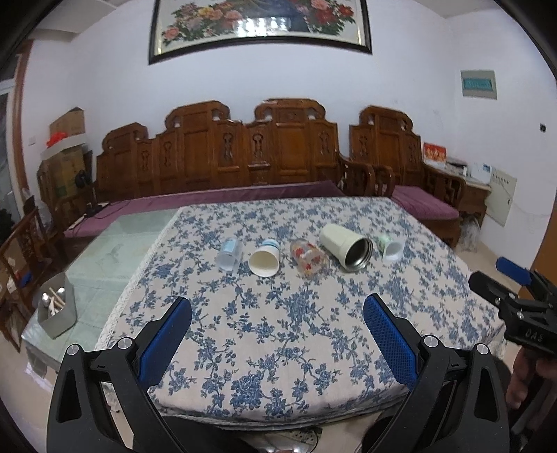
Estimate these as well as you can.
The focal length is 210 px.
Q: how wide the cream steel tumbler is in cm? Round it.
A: Best guess: 8 centimeters.
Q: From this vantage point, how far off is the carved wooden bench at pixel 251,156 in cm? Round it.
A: It's about 147 centimeters away.
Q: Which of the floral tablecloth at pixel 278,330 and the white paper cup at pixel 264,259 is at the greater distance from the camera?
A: Farther: the white paper cup
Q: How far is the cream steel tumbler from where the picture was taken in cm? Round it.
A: It's roughly 47 centimeters from the lens.
